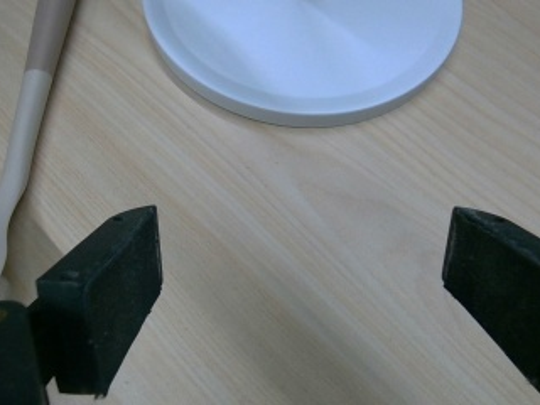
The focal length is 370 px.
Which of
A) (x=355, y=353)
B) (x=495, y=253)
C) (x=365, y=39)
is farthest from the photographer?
(x=365, y=39)

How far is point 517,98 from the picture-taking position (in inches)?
8.94

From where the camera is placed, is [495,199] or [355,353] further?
[495,199]

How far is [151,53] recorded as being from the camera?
228 mm

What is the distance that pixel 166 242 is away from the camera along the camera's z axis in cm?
18.6

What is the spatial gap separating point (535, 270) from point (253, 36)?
0.200 metres

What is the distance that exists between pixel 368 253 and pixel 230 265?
0.071 m

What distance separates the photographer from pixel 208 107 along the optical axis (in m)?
0.215

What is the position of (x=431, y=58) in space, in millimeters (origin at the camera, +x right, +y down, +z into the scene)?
(97, -87, 220)

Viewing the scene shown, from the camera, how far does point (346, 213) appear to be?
0.196 metres

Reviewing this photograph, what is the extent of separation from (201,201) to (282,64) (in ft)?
0.309

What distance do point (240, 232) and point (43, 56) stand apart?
15.2 centimetres

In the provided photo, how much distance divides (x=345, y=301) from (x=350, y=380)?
35 mm

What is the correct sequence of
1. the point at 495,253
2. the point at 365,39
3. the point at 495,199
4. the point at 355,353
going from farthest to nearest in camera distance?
the point at 365,39 > the point at 495,199 > the point at 355,353 > the point at 495,253

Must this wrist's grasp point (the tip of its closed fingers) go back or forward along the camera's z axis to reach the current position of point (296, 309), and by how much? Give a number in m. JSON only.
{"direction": "forward", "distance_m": 0.065}

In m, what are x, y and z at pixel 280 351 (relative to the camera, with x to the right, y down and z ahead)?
(0.005, 0.070, 0.170)

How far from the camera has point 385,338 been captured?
174 mm

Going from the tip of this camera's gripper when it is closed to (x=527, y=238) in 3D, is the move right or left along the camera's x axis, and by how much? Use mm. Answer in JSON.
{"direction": "right", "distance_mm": 47}

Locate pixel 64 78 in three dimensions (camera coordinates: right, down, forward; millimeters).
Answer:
(-123, -74, 218)

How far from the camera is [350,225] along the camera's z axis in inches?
7.61

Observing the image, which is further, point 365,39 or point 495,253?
point 365,39

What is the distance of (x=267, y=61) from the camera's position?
0.216m

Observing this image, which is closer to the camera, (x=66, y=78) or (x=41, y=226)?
(x=41, y=226)

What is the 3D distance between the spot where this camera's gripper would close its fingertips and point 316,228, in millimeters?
81

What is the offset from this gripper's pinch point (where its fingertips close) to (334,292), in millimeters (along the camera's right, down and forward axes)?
(23, 38, 68)

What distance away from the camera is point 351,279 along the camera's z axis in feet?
0.601

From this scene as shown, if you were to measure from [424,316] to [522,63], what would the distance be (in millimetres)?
182
